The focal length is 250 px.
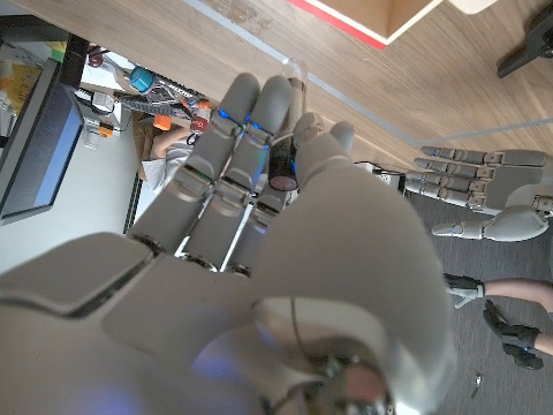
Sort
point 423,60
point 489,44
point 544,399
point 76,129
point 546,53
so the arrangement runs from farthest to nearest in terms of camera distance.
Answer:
point 544,399
point 76,129
point 423,60
point 489,44
point 546,53

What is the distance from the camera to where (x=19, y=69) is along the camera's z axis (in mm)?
991

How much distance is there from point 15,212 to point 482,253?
7.115ft

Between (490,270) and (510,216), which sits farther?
(490,270)

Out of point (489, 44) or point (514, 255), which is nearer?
point (489, 44)

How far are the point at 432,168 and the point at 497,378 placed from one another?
1723mm

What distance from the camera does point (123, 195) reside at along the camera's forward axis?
2131mm

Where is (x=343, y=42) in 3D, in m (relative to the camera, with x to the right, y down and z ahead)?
(0.099, -0.223, 0.376)

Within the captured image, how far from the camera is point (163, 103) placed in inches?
39.23

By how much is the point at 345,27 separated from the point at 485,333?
1931 mm

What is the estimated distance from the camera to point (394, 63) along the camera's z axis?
1.288ft

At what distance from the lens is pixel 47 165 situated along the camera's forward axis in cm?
82.0

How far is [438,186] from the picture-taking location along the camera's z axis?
0.406 meters

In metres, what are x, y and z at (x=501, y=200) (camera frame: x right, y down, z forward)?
(0.315, -0.009, 0.347)

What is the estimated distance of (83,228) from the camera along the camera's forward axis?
6.509 feet

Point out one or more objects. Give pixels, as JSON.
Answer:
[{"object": "dark lipstick", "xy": [286, 163]}]

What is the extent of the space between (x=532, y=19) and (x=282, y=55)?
0.316m

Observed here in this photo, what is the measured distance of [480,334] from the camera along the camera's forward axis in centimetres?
149.8
